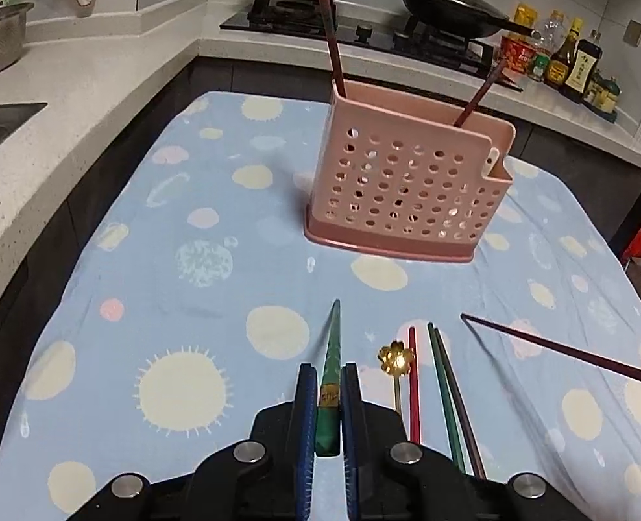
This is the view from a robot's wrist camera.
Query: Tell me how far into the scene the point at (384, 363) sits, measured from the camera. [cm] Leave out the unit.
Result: 29.3
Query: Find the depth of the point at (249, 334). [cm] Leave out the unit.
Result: 29.3
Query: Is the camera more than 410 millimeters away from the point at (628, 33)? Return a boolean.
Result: true
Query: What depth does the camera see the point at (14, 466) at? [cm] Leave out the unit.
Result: 17.3
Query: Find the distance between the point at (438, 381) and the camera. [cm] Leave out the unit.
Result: 29.2
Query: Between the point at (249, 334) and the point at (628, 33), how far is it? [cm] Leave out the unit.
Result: 156.7
